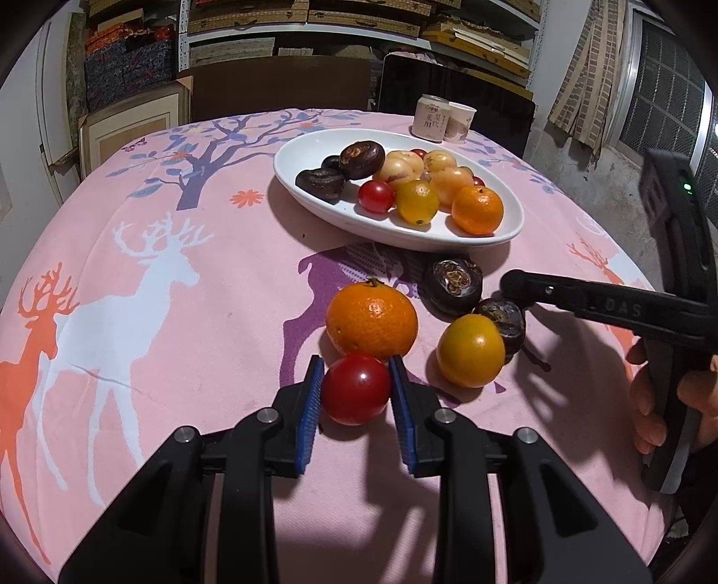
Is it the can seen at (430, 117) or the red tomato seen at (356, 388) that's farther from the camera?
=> The can
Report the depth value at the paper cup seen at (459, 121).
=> Approx. 0.440 metres
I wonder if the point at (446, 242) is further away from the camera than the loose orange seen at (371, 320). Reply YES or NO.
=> YES
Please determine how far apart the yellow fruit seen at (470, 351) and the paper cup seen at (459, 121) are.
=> Approx. 0.513 metres
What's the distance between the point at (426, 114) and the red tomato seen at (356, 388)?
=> Approx. 0.507 metres
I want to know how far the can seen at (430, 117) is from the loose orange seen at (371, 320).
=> Approx. 0.473 metres
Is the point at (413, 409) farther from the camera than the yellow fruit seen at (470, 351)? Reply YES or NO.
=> NO
